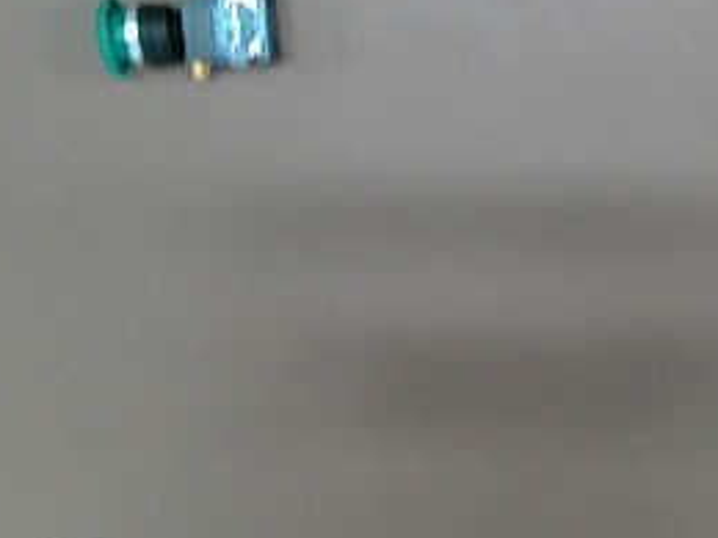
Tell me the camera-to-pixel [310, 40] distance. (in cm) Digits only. 51.5
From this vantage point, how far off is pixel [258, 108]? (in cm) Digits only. 52.5
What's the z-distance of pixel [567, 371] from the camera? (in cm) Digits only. 52.8
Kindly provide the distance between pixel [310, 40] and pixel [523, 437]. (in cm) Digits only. 22.2
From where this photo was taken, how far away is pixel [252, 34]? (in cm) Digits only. 49.1
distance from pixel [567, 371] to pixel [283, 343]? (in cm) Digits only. 14.2
